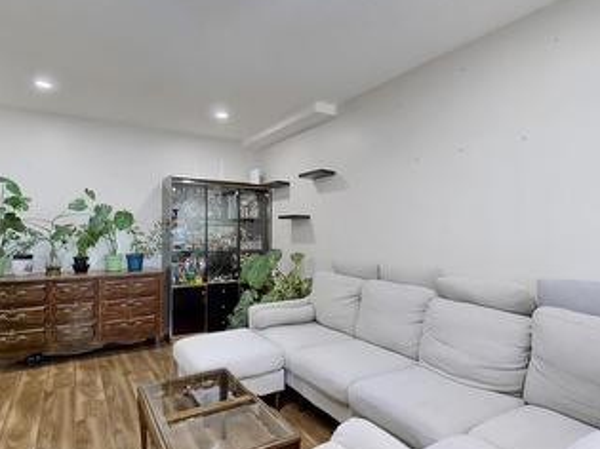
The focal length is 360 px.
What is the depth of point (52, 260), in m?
3.672
